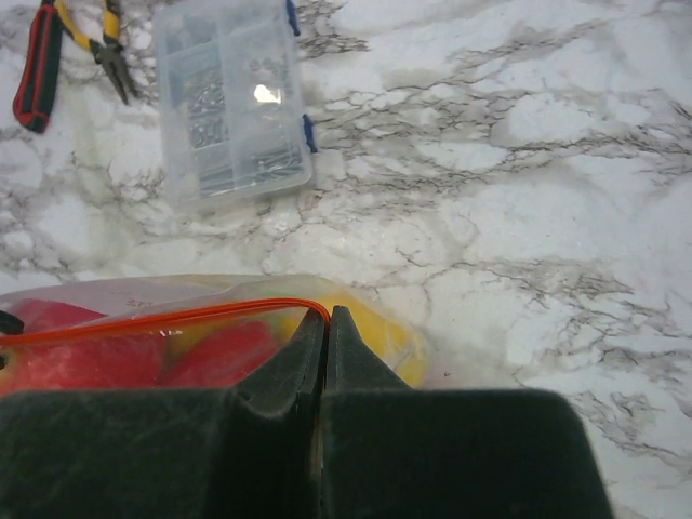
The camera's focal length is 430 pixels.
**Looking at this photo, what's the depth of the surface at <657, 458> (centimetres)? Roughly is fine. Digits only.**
31

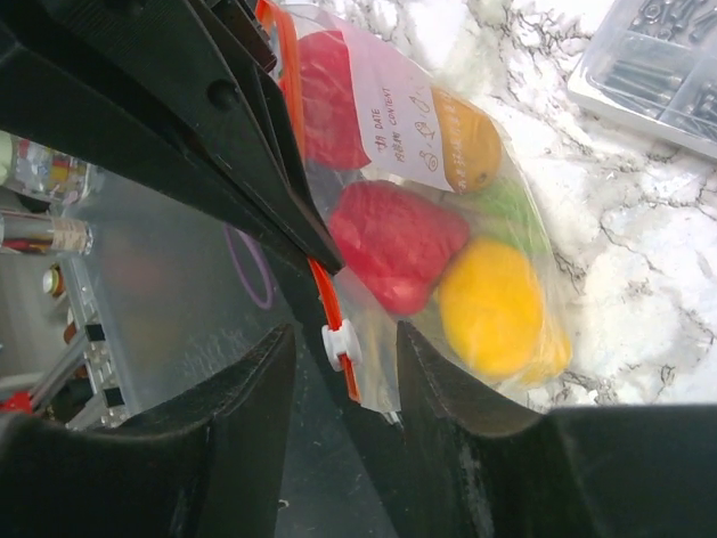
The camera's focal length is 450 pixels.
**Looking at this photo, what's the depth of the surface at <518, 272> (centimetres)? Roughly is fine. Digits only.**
26

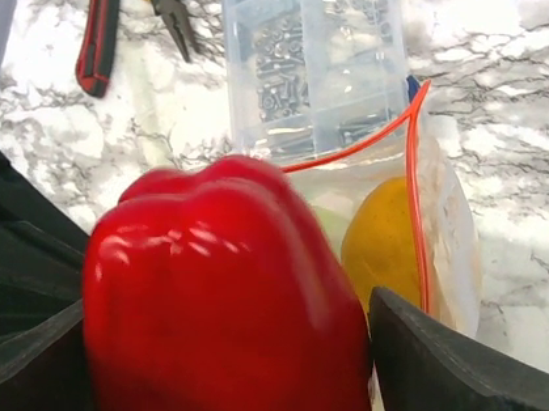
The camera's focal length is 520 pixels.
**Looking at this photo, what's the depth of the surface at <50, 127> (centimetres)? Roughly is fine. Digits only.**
57

